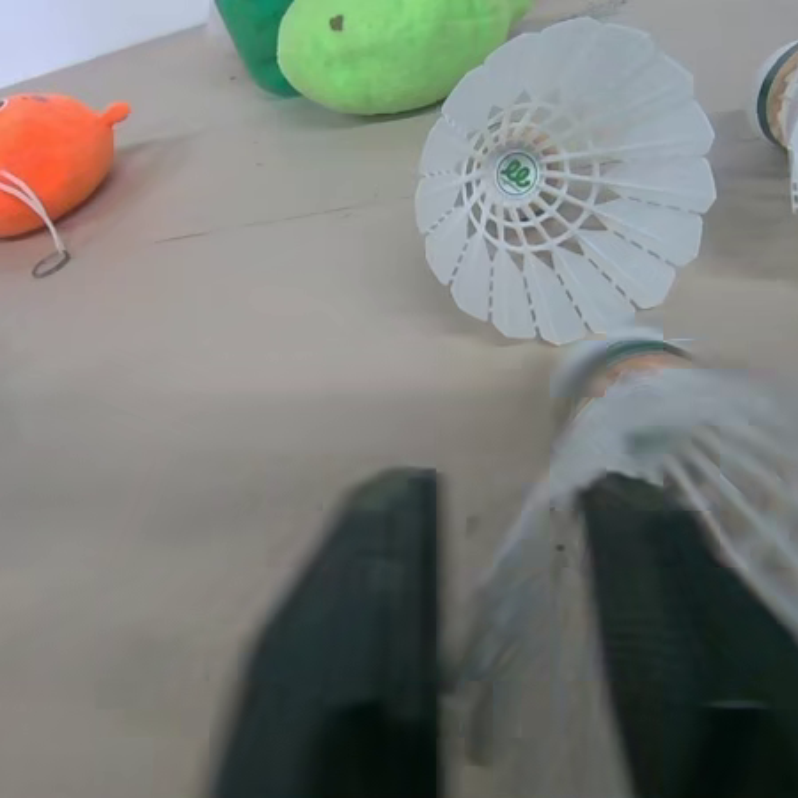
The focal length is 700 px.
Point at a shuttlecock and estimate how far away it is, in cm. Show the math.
Pixel: (564, 194)
Edges: (419, 227), (711, 138)
Apparent size = √((711 − 419)² + (227 − 138)²) = 305 px
True size ≈ 7.1 cm
Depth = focal length × true size ÷ apparent size = 700 × 7.1 ÷ 305 = 16.3 cm
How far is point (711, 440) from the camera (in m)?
0.12
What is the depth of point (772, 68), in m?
0.19
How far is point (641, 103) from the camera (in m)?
0.16
